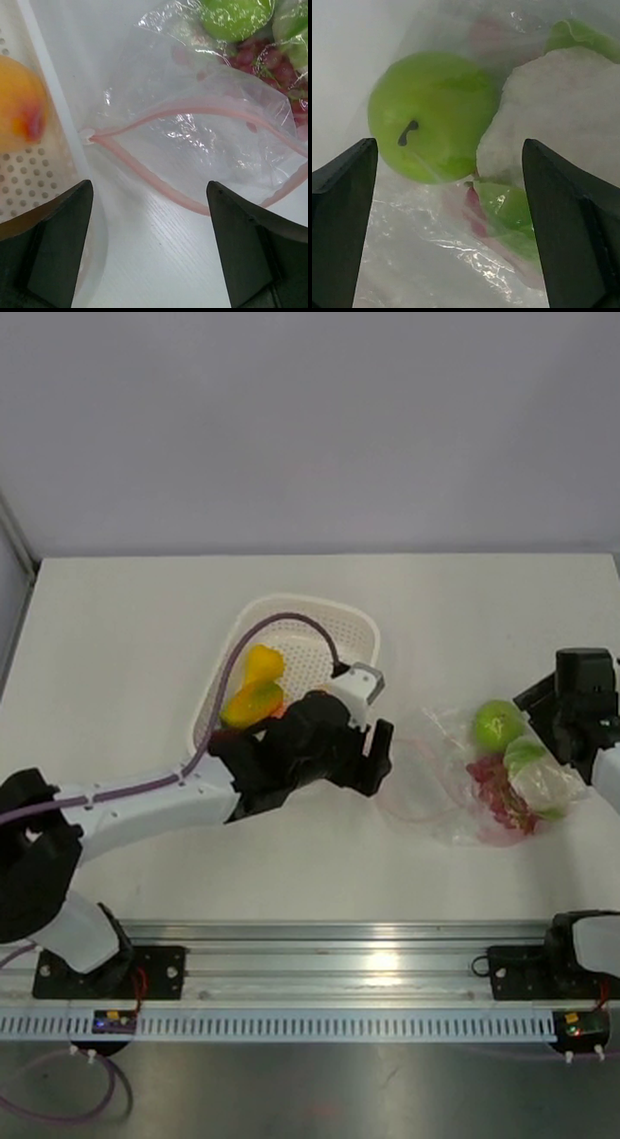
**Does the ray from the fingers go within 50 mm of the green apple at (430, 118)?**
Yes

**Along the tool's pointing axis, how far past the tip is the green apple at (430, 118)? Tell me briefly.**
39 mm more.

